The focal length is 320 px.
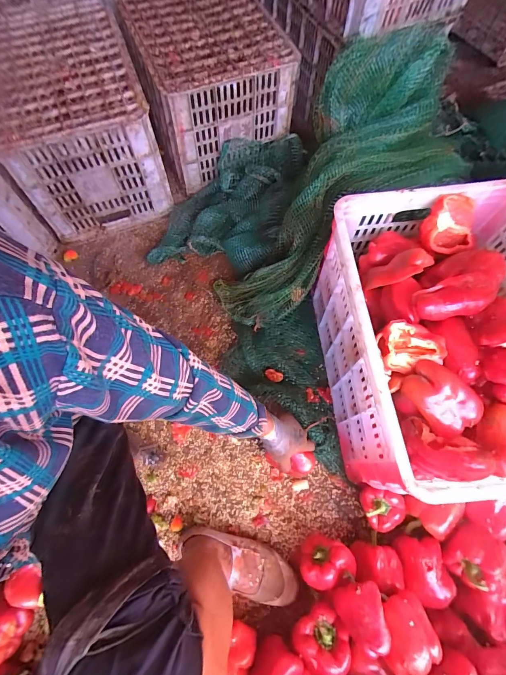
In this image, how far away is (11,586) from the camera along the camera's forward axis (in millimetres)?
504

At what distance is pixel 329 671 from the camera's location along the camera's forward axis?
0.470 meters

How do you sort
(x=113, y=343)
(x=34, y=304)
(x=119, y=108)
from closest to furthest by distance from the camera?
(x=34, y=304)
(x=113, y=343)
(x=119, y=108)

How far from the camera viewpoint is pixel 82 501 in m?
0.305

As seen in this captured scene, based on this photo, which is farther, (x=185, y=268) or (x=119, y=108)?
(x=185, y=268)

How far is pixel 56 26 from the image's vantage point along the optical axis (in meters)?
0.767

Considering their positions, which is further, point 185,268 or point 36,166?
point 185,268

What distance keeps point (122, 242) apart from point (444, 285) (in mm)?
808

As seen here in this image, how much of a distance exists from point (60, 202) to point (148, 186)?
0.216 meters

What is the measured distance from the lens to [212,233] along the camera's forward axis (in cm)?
88.0

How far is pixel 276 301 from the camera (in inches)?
28.71

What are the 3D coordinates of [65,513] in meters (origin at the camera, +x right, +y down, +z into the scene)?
(-0.189, 0.178, 0.303)

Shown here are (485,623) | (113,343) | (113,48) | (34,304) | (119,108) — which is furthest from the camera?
(113,48)

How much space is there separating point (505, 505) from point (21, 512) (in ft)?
2.534

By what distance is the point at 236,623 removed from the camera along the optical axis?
0.544m

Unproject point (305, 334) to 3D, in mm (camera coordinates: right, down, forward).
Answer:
(127, -4, 788)

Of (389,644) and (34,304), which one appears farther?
(389,644)

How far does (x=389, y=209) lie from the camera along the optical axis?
0.627 metres

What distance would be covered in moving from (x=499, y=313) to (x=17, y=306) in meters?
0.637

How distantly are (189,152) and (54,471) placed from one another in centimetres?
81.4

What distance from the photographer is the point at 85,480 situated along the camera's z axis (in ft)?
1.066

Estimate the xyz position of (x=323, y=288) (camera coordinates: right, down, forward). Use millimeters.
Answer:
(160, -111, 744)

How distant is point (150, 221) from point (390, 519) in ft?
3.056
